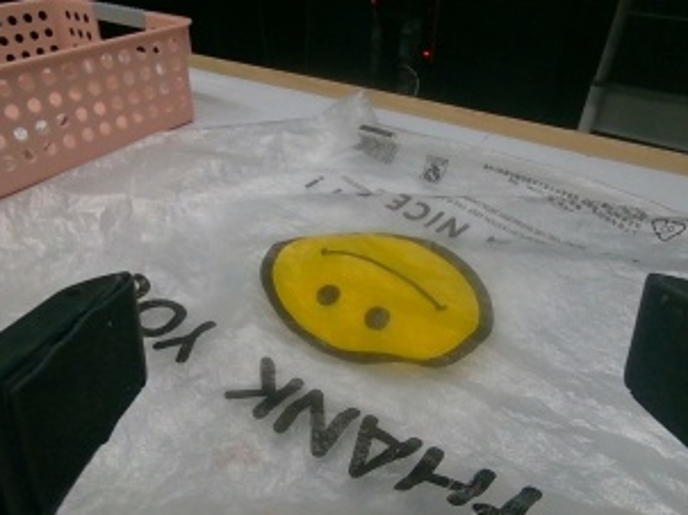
What's the smiley at <374, 297>'s width, in centimetres? Reply in plain English. -> Maybe 11.0 cm.
Give the depth of the smiley at <374, 297> relative to the camera. Report lengths in centimetres. Reply in plain English. -> The camera is 24.2 cm from the smiley at <374, 297>.
